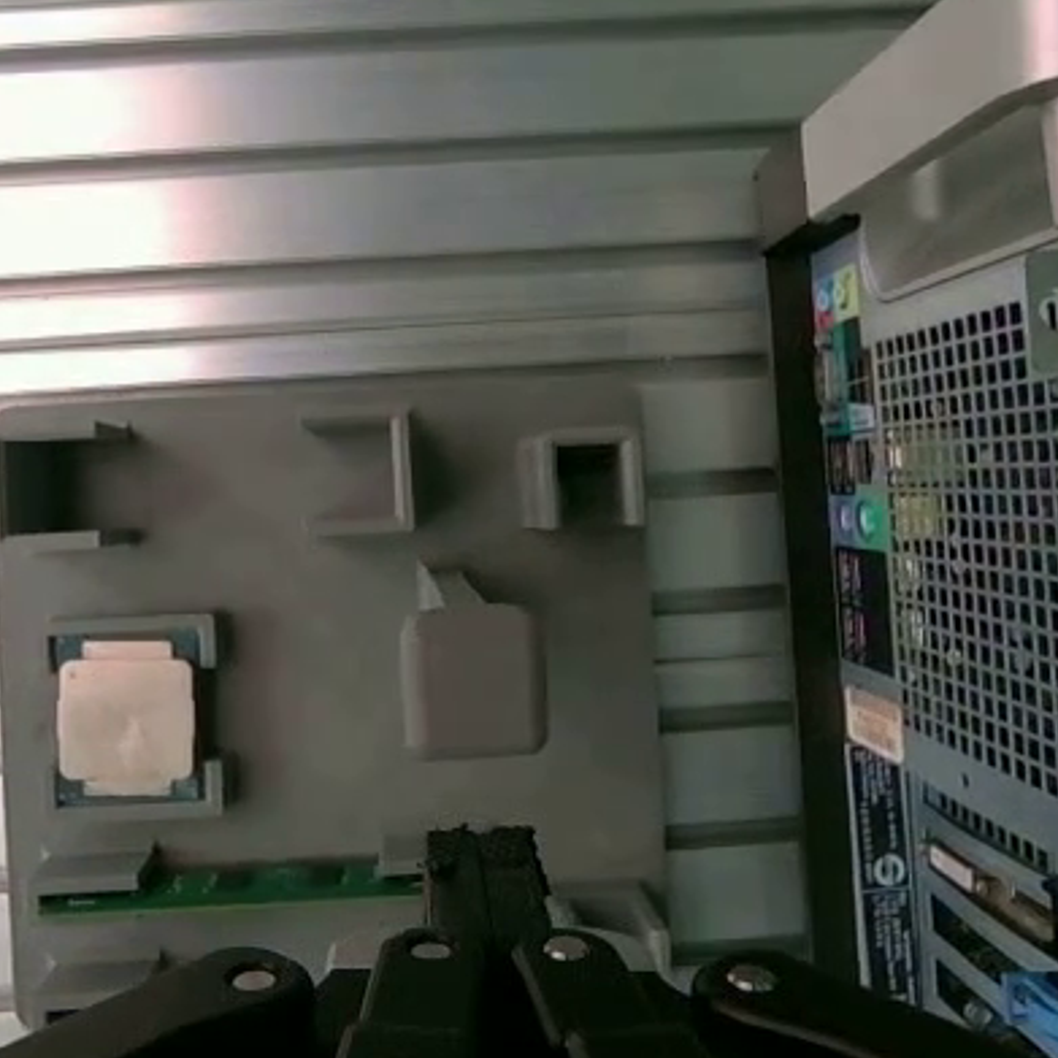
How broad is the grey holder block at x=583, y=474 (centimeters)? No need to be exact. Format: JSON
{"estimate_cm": 4}
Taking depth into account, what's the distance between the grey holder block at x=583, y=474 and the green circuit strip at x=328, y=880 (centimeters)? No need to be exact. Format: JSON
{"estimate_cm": 15}
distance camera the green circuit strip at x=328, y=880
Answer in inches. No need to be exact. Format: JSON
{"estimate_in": 13}
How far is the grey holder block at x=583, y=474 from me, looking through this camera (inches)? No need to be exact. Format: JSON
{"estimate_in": 14}
